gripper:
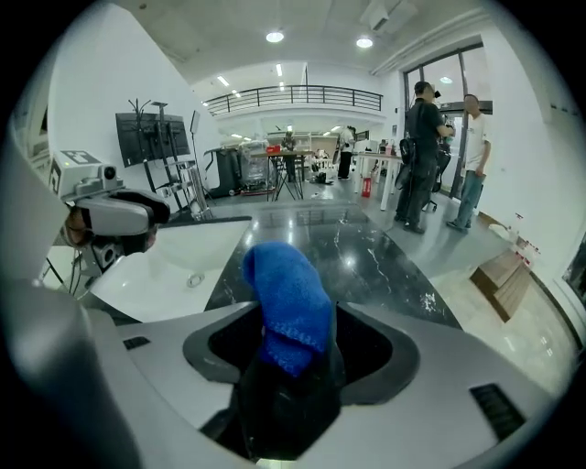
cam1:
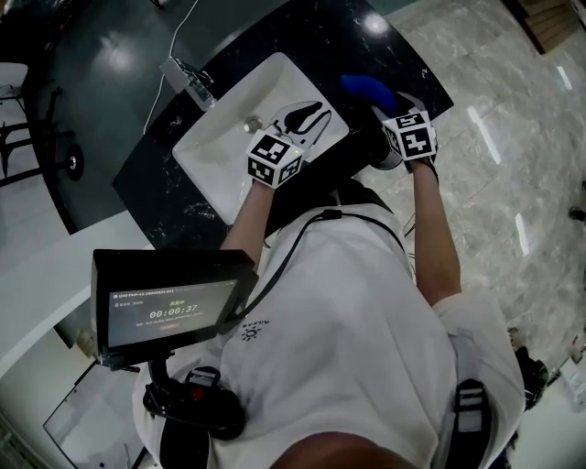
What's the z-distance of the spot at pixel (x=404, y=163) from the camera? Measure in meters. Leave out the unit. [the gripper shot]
1.15
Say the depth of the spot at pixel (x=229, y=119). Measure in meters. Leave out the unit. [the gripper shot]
4.28
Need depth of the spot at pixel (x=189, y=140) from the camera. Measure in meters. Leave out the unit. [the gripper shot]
1.91
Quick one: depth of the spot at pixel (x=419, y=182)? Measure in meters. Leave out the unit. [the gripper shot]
1.06
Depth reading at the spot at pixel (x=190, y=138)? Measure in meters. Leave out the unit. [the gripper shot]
1.96
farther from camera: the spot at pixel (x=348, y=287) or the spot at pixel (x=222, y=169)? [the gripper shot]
spot at pixel (x=222, y=169)
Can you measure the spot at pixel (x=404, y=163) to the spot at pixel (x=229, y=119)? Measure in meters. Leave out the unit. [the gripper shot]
6.34
